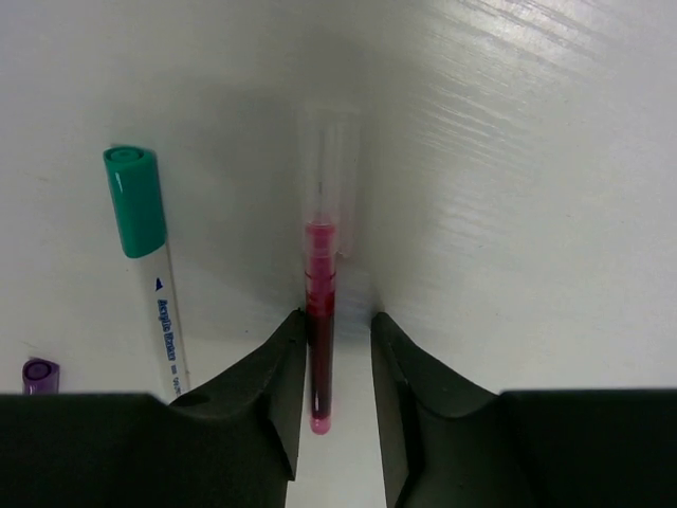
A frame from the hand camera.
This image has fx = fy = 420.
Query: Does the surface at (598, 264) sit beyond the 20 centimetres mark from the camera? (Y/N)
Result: N
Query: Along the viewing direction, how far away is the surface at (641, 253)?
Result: approx. 12.5 centimetres
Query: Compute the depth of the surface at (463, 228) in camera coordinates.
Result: approx. 12.2 centimetres
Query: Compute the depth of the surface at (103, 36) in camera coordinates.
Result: approx. 9.4 centimetres
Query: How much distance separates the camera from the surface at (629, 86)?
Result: approx. 9.6 centimetres
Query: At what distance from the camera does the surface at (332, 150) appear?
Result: approx. 10.9 centimetres
